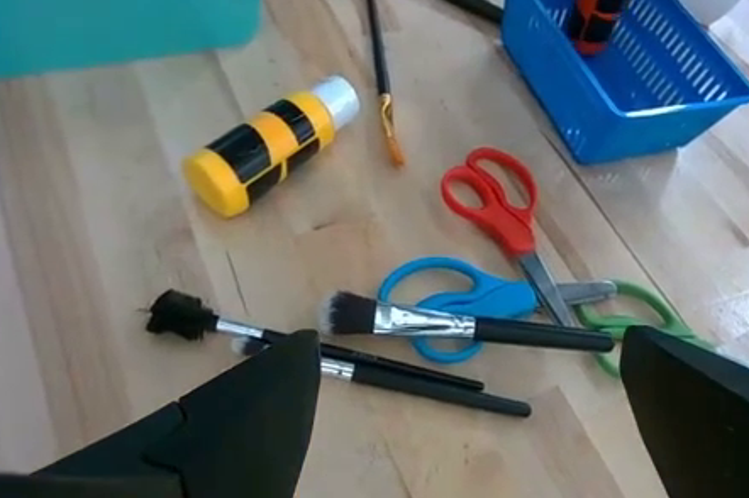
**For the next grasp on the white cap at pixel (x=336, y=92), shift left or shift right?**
left

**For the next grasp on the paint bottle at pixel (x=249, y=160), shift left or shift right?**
left

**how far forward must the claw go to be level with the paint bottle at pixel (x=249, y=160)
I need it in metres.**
0.171 m

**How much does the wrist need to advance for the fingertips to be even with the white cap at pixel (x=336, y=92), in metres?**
0.223 m

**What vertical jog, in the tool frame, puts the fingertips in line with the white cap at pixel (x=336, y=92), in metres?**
up 0.037 m

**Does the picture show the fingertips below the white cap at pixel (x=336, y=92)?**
yes

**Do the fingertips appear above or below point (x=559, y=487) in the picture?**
above

